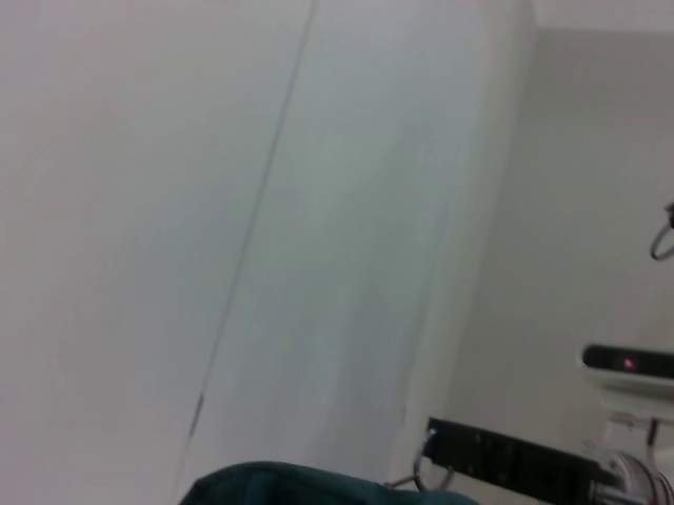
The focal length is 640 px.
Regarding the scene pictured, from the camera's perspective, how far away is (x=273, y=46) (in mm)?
670

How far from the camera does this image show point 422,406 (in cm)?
141.8

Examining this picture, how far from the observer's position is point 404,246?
3.659 feet

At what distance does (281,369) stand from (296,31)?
1.337 ft

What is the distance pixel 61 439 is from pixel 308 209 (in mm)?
390

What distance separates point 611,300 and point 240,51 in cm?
122.3

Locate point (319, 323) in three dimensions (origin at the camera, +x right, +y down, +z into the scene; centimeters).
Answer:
(-1.5, 9.4, 88.3)

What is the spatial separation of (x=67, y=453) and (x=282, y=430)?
36.5 cm

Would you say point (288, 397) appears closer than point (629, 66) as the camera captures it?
Yes

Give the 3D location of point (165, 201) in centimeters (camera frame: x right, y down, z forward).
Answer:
(-14.5, -4.8, 56.8)

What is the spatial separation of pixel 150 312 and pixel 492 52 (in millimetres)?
1040

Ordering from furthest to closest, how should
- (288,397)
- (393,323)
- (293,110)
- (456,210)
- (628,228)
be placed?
(628,228), (456,210), (393,323), (288,397), (293,110)

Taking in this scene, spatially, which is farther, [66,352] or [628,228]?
[628,228]

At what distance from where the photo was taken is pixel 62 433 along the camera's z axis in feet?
1.70

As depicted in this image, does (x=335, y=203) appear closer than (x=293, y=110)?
No

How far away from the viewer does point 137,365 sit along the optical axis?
0.58 m

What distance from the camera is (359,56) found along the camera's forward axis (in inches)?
33.13

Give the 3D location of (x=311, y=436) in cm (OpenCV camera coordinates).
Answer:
(-2.8, 26.2, 93.2)

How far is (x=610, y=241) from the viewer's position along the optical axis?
61.63 inches

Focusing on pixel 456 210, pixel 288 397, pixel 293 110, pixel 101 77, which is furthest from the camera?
pixel 456 210

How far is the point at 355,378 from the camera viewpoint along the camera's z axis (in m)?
1.03

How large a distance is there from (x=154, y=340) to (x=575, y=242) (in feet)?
4.16

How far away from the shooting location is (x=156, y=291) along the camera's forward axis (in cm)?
58.1
